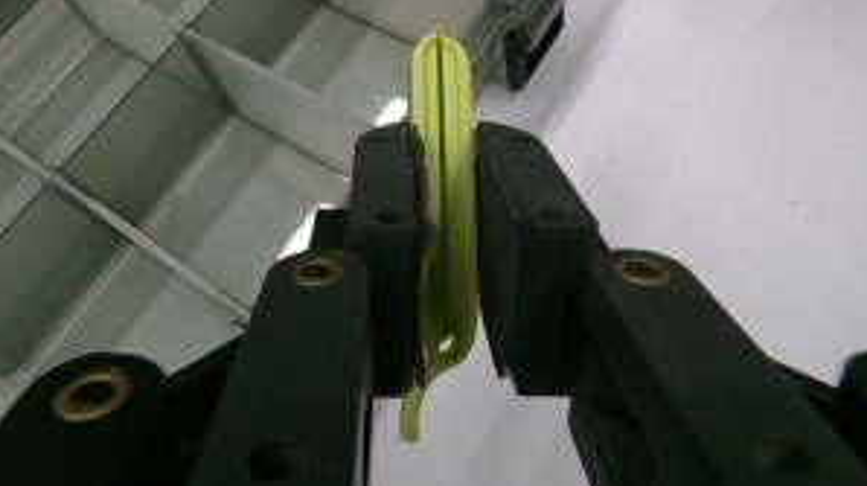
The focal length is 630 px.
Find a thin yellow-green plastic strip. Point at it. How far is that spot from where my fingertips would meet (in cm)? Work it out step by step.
Where the fingertips would meet: pixel (458, 188), depth ≈ 11.2 cm
Thin yellow-green plastic strip: pixel (440, 112), depth ≈ 9.6 cm
Forward = object depth - fingertip depth = 9.6 - 11.2 = -1.6 cm
Right of the fingertips ≈ -0.4 cm
Down from the fingertips ≈ -1.2 cm
Total distance = √(forward² + right² + down²) = √((-1.6)² + (-0.4)² + (-1.2)²) = 2.0 cm
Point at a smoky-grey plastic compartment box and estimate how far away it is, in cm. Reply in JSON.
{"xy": [103, 144], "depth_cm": 15.4}
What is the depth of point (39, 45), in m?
0.22
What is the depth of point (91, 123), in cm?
20.1
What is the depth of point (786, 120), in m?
0.18
